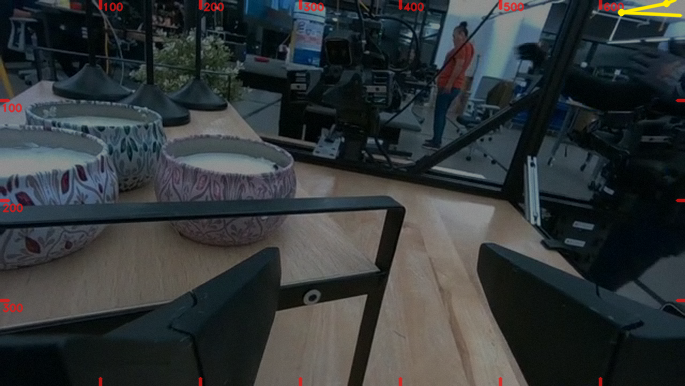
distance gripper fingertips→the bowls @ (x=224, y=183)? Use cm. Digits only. 6.6
